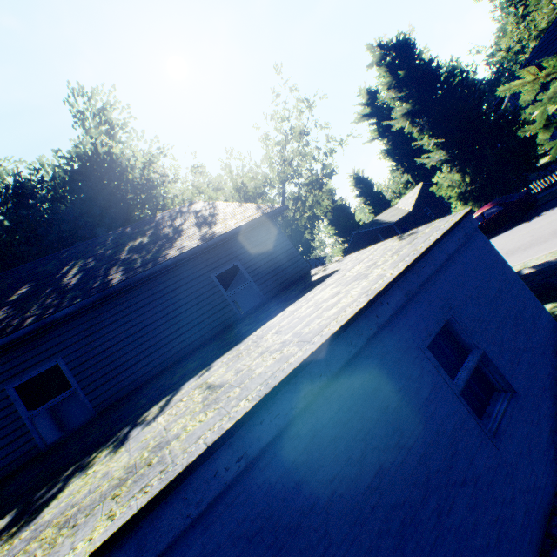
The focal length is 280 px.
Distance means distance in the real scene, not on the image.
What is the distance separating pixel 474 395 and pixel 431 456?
1523 mm

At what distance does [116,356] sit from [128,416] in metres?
2.54

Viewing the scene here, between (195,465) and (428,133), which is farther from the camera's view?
(428,133)

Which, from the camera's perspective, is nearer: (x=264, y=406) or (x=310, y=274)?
(x=264, y=406)

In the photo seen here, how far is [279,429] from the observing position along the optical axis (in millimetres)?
2615

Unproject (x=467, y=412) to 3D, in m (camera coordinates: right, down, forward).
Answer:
(2.43, 1.73, 3.58)

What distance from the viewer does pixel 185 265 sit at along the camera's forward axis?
26.7 feet

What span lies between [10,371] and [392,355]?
7547 millimetres

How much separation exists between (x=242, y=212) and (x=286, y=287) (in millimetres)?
3535

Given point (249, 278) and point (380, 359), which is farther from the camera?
point (249, 278)

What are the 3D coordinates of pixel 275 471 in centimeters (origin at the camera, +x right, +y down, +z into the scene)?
(-3, 175, 253)

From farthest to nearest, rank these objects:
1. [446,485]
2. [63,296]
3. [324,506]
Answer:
[63,296], [446,485], [324,506]

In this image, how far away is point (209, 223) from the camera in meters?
10.2

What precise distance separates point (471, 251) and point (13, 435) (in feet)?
30.9

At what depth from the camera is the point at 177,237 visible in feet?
31.2

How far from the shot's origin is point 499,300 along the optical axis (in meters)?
4.71

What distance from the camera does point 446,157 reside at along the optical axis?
20094mm

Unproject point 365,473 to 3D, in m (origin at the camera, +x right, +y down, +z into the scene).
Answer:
(0.88, 1.97, 2.82)

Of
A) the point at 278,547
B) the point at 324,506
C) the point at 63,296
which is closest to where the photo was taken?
the point at 278,547

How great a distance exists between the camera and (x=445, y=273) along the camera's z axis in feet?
14.6

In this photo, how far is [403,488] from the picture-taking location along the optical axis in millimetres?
2900

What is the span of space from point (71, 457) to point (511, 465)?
20.0 feet

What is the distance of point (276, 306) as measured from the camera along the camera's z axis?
6.66m
